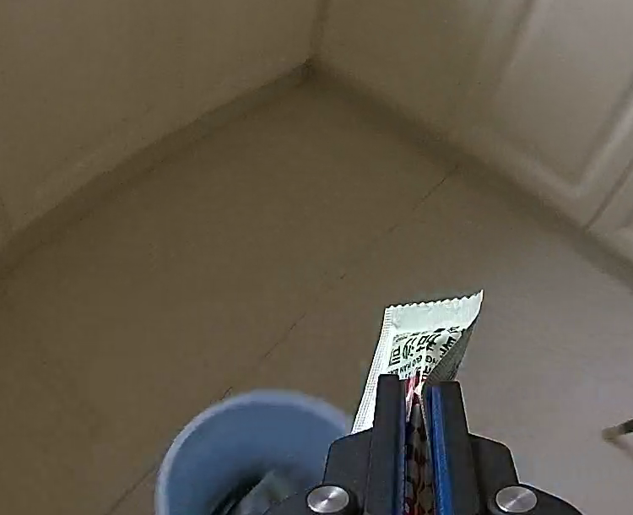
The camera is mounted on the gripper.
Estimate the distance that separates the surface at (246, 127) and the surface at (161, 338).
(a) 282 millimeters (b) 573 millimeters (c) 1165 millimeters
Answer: b
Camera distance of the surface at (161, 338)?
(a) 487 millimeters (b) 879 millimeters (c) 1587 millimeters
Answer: b
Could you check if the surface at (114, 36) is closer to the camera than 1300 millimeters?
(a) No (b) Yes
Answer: b
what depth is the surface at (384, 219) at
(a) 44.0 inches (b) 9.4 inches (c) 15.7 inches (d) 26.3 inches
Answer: a
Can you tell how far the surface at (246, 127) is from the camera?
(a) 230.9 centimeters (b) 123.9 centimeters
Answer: b
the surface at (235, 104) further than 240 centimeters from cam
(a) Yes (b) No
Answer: b
